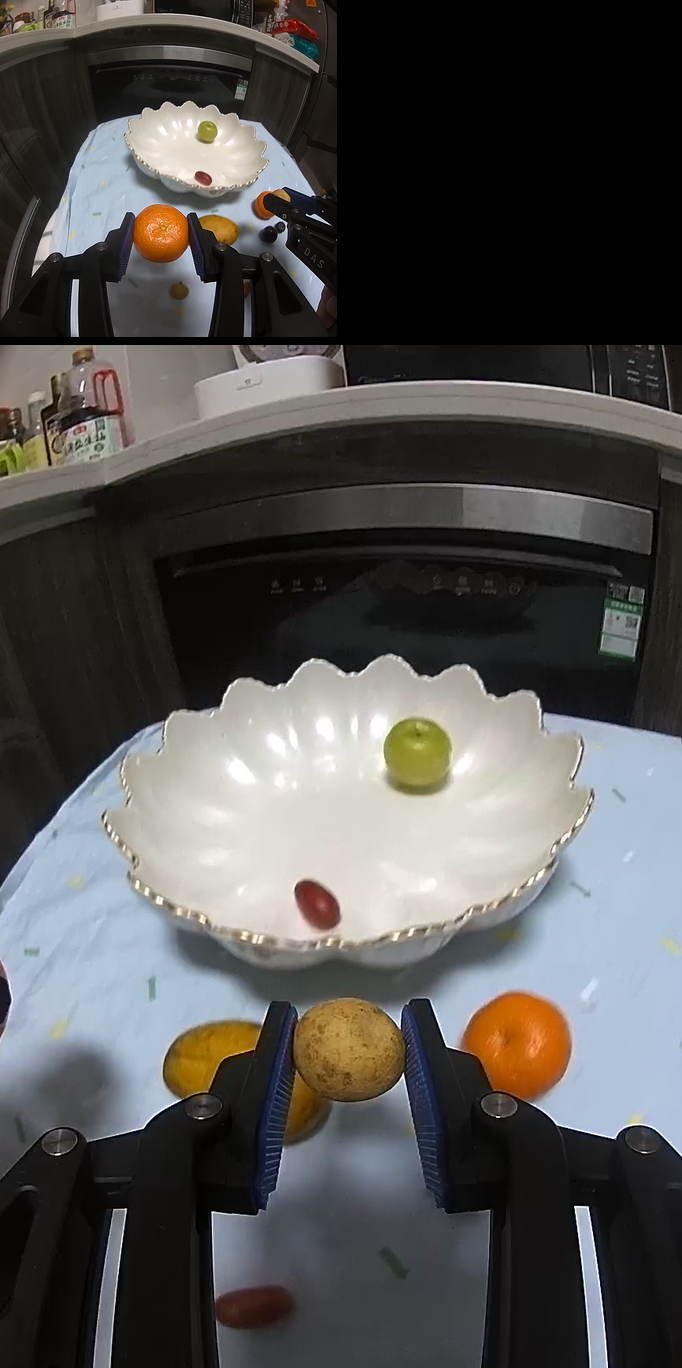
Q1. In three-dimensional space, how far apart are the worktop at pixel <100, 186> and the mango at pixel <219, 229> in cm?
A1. ~21.0 cm

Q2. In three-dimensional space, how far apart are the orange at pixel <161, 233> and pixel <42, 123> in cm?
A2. ~42.5 cm

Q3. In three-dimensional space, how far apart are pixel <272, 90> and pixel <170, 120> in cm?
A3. ~46.8 cm

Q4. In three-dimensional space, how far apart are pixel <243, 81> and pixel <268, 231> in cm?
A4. ~51.4 cm

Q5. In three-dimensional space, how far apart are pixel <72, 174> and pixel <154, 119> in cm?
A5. ~22.0 cm

